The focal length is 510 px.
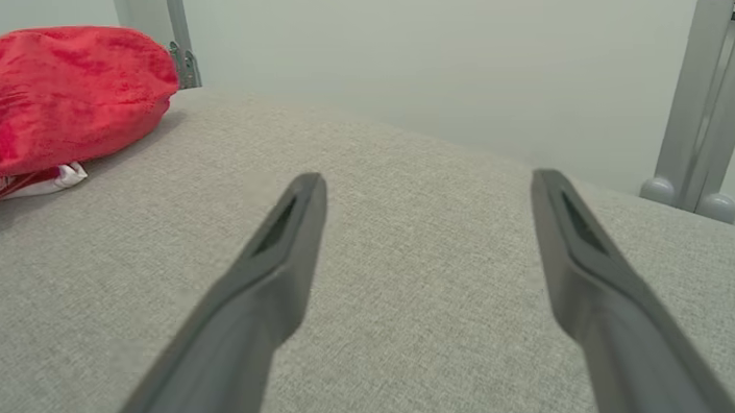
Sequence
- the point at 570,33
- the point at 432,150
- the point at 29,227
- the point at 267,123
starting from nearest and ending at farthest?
the point at 29,227, the point at 432,150, the point at 267,123, the point at 570,33

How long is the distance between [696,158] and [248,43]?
809 millimetres

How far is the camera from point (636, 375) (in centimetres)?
7.0

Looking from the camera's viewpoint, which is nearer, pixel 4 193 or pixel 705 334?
pixel 705 334

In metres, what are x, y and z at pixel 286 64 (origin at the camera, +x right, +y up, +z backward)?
(-0.153, 0.270, -0.971)

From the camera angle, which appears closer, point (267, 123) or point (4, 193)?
point (4, 193)

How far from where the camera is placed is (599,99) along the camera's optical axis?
0.62 m

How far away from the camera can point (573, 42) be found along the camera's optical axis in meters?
0.60

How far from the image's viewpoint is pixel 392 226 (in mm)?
329

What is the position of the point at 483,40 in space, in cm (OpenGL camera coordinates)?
(16.0, 22.9, -68.3)

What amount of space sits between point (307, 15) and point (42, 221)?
629mm

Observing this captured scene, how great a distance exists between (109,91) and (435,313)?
1.053 ft

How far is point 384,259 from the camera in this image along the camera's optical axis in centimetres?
30.2

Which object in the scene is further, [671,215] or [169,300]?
[671,215]

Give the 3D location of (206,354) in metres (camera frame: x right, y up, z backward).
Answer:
(-0.021, -0.019, -0.071)

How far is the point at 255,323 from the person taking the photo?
79mm

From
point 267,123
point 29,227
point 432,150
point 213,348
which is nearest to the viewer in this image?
point 213,348

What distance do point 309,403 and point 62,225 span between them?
8.97 inches

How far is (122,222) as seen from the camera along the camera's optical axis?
35.4cm

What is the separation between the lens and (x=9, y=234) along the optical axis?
35.4 centimetres

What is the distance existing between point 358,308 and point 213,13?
0.95 metres

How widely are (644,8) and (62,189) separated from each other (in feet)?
1.94

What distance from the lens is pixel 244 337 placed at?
0.07 metres
